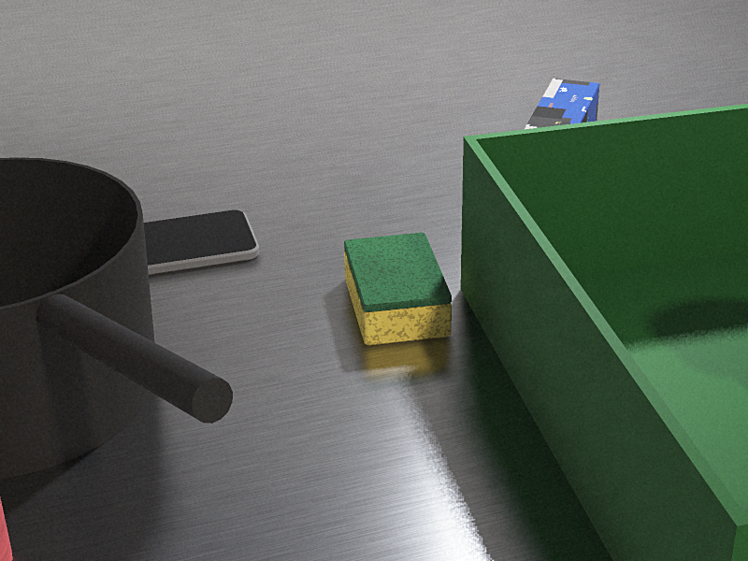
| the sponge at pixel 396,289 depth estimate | 34.4 in |
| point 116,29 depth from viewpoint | 55.7 in |
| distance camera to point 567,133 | 34.8 in |
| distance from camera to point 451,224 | 40.2 in |
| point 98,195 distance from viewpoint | 33.8 in |
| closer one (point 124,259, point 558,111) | Point 124,259 |
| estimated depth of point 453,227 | 40.0 in |
